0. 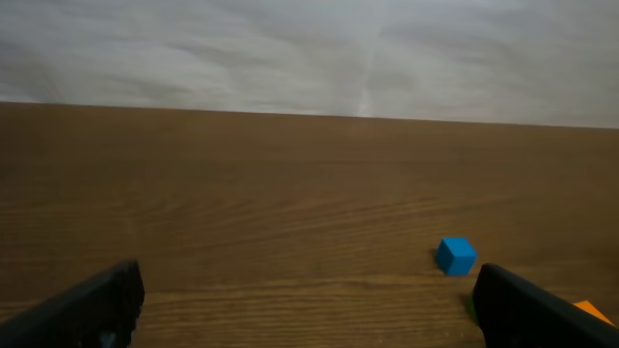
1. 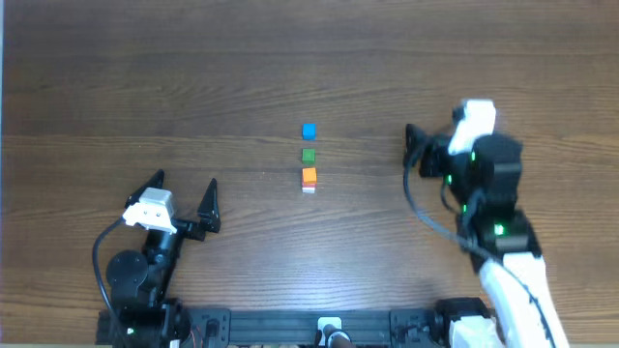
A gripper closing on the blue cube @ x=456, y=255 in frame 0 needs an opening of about 3.8 cm.
